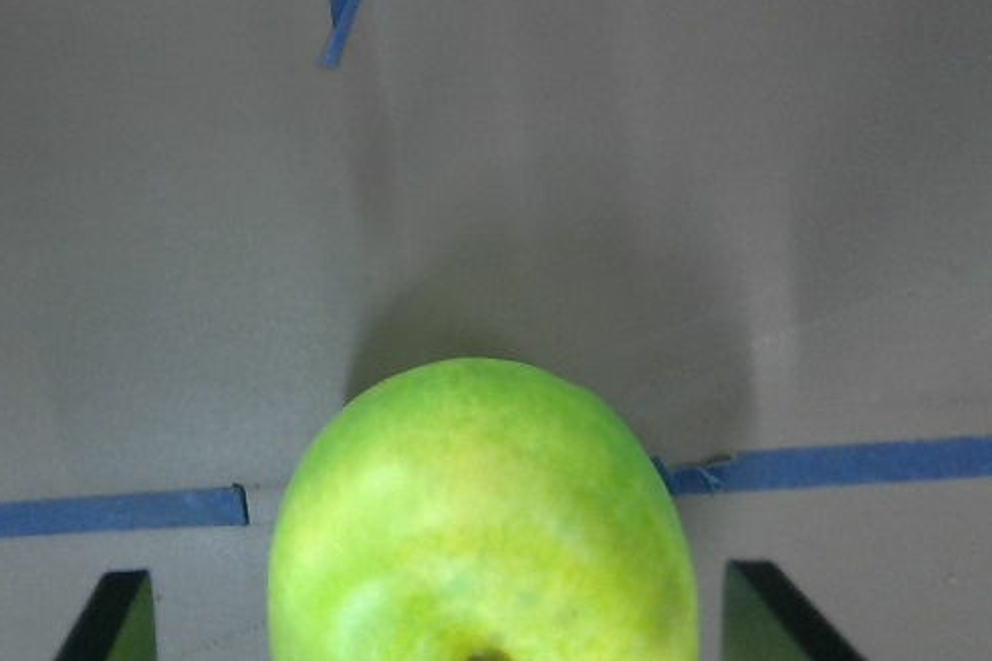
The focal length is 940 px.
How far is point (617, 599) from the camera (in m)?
0.150
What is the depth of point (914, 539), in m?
0.204
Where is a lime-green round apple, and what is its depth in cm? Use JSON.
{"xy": [482, 571], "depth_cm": 14.9}
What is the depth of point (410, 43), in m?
0.190
